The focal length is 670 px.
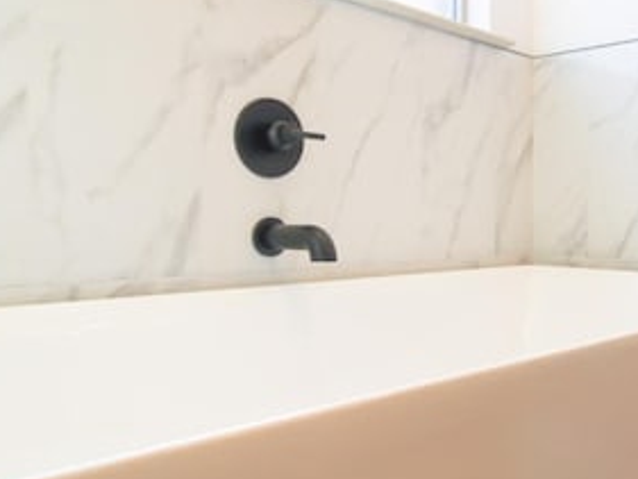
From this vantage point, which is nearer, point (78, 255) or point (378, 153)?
point (78, 255)

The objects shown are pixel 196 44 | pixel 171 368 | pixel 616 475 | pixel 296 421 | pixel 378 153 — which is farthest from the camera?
pixel 378 153

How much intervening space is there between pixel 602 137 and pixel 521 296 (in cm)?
62

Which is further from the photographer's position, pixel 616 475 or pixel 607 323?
pixel 607 323

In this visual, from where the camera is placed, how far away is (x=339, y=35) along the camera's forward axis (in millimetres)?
1529

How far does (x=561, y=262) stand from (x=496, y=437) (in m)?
1.49

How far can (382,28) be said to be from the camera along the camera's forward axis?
1.60 m

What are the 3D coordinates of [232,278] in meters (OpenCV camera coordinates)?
(-0.16, 0.07, 1.40)

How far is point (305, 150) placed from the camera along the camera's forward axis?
1490mm

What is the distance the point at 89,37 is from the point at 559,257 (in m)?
1.38

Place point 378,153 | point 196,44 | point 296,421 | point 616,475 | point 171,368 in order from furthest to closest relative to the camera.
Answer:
point 378,153 > point 196,44 > point 171,368 > point 616,475 > point 296,421

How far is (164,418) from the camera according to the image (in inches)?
43.1

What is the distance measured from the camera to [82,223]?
1236 millimetres

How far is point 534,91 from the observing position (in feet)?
6.59

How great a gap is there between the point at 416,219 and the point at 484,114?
42 centimetres

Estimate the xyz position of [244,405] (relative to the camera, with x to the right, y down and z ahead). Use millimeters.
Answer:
(-116, 278, 1186)

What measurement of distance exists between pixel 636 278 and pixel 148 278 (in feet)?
3.48

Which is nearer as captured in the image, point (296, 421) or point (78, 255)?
point (296, 421)

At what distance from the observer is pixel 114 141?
126cm

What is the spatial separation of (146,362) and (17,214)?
32 cm

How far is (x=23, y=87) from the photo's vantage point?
1.17 m

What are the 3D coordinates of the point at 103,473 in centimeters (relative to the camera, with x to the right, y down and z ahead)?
(-11, 12, 38)

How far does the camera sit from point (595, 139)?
184 cm
